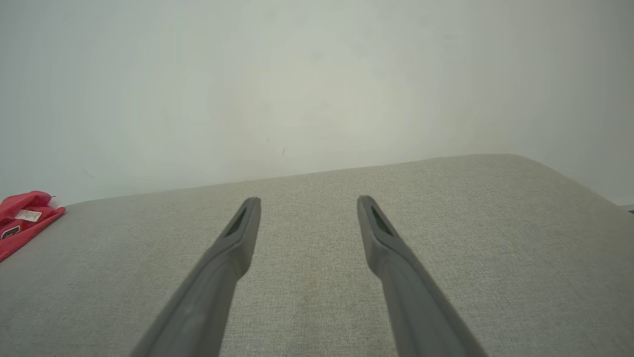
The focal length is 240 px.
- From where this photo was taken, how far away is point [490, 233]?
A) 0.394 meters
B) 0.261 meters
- B)
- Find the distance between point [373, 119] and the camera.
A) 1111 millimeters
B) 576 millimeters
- B)
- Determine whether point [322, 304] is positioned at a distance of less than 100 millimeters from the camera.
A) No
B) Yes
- A)
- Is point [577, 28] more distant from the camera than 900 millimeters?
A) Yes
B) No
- B)
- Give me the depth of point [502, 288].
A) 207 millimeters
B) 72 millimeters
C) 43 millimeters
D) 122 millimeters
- A)
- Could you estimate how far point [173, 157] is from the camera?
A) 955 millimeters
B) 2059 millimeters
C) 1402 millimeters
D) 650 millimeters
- D)
